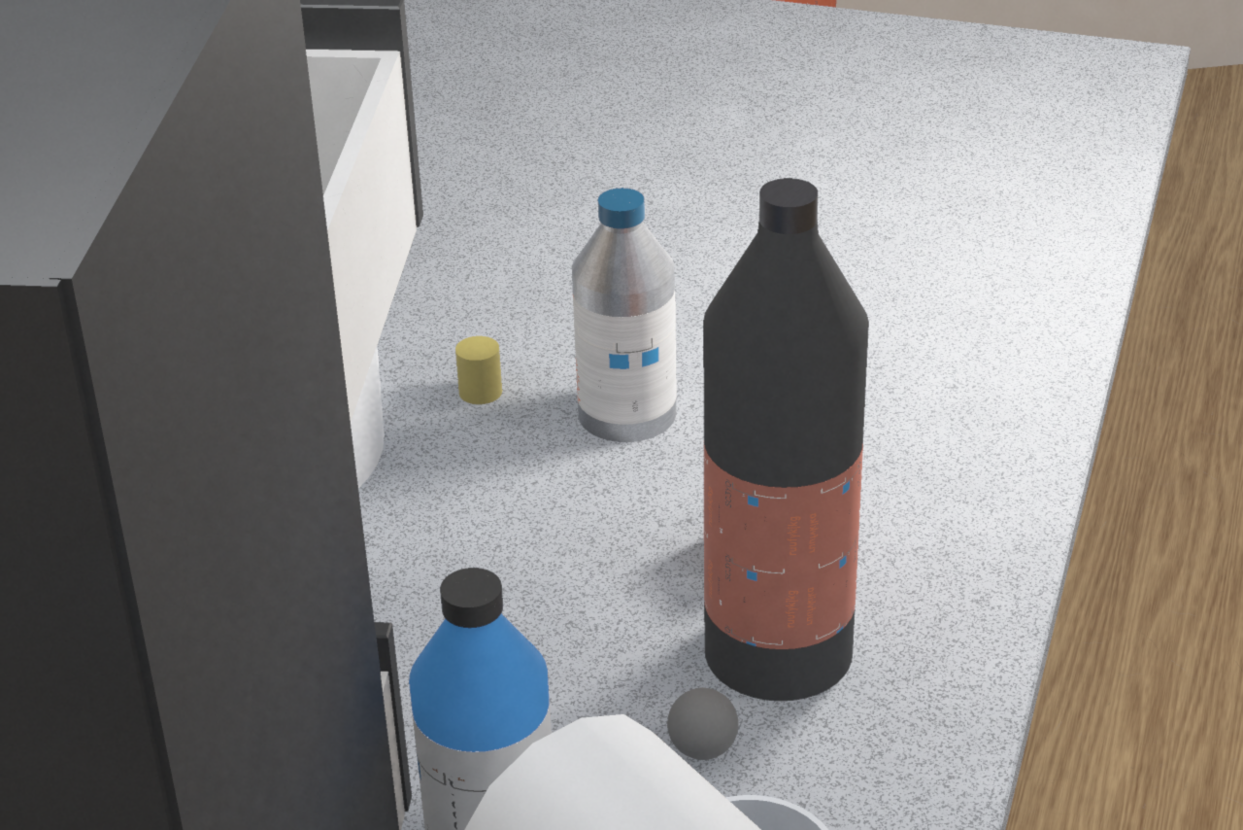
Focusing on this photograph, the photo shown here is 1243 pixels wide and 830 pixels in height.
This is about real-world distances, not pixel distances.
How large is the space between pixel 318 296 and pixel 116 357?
0.826 feet

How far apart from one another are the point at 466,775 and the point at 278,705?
9.69 inches

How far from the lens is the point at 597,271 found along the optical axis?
140.0 centimetres

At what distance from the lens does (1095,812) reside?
234.0 centimetres

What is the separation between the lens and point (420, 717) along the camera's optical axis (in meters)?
1.073

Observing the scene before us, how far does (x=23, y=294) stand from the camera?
0.600 meters

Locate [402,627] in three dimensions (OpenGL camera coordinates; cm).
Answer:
(-13.3, -12.8, -131.6)

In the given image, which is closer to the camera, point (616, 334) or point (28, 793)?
point (28, 793)

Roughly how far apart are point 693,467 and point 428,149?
0.494 m

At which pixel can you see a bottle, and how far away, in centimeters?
(783, 458), 115.3 centimeters

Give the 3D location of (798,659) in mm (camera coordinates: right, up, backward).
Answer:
(101, -139, -1237)

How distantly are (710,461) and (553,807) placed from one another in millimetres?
571

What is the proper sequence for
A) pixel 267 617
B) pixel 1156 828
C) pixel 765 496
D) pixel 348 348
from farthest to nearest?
pixel 1156 828 → pixel 765 496 → pixel 348 348 → pixel 267 617

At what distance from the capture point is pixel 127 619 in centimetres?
66.9

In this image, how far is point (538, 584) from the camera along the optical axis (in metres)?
1.345

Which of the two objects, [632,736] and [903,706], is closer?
[632,736]

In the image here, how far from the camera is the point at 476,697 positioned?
1055 mm

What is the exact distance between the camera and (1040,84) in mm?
1874
